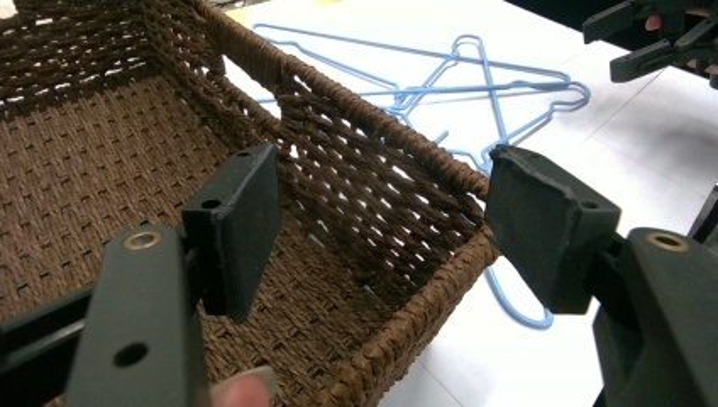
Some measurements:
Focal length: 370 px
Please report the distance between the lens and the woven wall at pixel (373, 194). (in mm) 188 mm
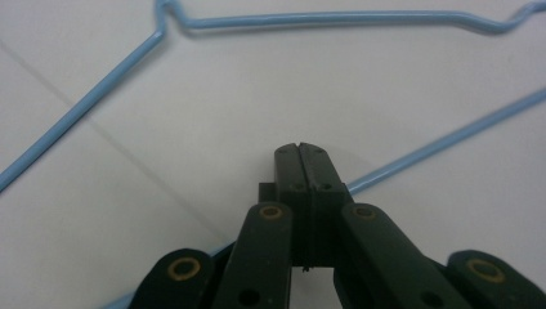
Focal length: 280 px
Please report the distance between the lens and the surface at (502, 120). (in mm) 118 mm
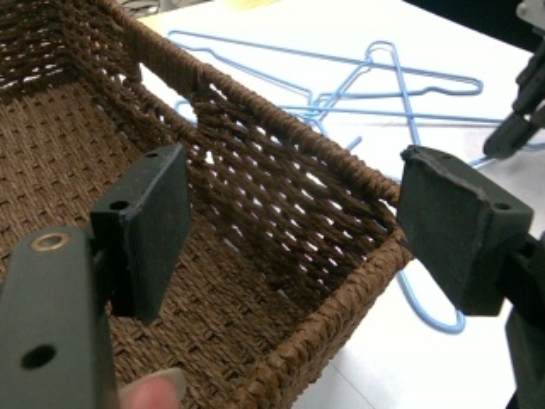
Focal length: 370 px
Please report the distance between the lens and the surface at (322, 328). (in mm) 103 mm
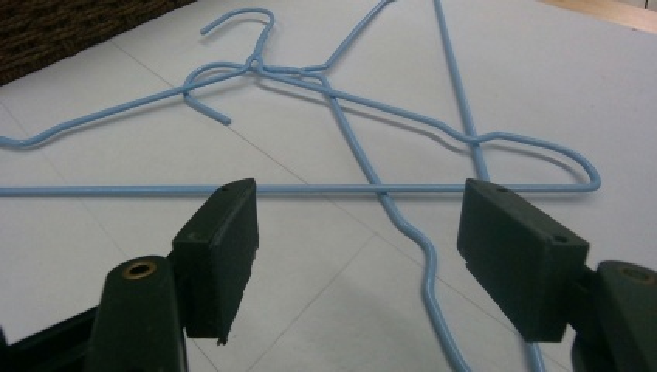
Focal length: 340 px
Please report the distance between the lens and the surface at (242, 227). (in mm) 85 mm
